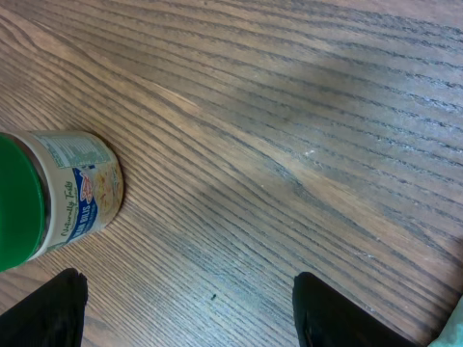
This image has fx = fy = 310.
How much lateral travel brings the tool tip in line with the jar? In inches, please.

Left by 2.9 inches.

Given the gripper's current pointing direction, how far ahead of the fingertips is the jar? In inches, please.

1.5 inches.

